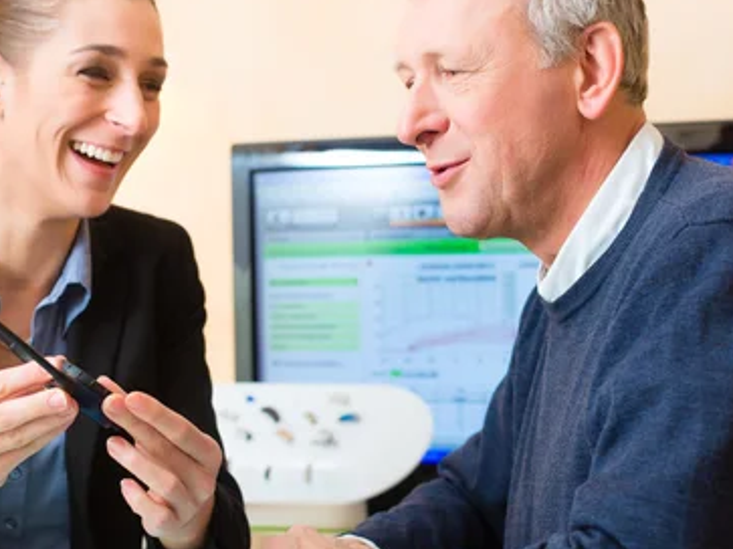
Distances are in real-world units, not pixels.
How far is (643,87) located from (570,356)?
28cm

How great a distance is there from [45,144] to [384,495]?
3.42 feet

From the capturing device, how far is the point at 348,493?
6.90 feet

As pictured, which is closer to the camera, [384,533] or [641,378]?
[641,378]

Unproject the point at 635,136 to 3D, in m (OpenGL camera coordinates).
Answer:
(0.25, 0.13, -1.26)

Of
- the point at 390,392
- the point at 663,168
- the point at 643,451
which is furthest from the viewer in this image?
the point at 390,392

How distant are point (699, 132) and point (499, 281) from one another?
0.41 meters

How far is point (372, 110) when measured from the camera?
2.53 meters

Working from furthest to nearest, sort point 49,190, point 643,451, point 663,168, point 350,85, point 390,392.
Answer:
point 350,85 > point 390,392 > point 49,190 > point 663,168 > point 643,451

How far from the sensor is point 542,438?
1250 mm

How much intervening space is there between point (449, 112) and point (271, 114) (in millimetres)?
1334

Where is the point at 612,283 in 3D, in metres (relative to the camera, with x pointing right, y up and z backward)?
(0.21, -0.01, -1.17)

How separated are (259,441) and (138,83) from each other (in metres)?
0.82

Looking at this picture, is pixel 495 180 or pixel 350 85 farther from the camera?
pixel 350 85

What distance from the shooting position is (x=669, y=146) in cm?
123

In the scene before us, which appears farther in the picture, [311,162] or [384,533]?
[311,162]

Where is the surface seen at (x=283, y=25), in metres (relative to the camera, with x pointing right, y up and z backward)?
(-0.16, 0.48, -2.58)

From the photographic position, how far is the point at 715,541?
94 cm

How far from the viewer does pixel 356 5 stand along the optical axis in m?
2.54

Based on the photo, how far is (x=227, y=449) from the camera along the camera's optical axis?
2.16 metres

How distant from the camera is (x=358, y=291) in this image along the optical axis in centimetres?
236

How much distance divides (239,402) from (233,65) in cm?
75

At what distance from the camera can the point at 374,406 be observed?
214 cm
